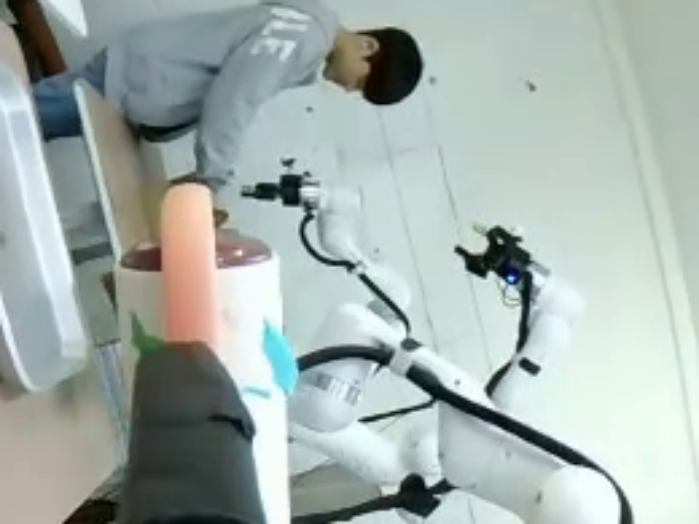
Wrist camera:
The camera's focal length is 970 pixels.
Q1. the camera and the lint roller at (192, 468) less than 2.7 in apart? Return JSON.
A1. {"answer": false}

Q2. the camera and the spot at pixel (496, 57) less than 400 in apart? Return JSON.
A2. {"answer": true}

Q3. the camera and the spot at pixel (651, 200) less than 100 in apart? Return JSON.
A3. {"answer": false}

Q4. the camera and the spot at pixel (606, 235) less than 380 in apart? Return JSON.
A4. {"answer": true}

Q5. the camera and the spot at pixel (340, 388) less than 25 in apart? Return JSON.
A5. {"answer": false}

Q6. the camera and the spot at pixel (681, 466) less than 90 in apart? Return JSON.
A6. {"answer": false}

